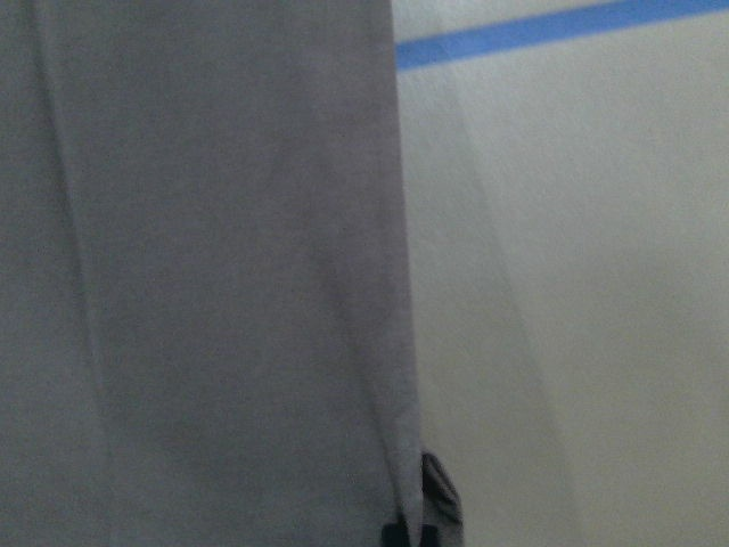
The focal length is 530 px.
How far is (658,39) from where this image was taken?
0.174 m

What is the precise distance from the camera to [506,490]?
0.174m

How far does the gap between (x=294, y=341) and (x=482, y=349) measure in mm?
63

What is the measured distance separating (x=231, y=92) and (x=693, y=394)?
0.182 m

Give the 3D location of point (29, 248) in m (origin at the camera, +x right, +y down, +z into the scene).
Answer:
(-0.118, -0.008, 0.183)

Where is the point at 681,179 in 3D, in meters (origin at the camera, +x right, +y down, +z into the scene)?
(0.104, -0.030, 0.173)

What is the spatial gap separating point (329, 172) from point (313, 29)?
0.158 ft

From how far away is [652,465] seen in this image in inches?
6.76

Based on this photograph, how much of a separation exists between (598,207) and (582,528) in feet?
0.346

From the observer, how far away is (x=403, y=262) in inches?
6.95

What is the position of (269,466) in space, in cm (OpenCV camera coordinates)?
(-3.2, 6.4, 17.4)

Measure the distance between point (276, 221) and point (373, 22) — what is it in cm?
7.5

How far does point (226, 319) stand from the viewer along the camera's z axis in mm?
176

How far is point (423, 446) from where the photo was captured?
0.175m

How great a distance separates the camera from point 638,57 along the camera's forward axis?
0.572 feet

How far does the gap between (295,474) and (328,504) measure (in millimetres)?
14

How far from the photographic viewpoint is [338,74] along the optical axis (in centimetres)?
17.7

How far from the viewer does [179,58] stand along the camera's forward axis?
17.9 centimetres
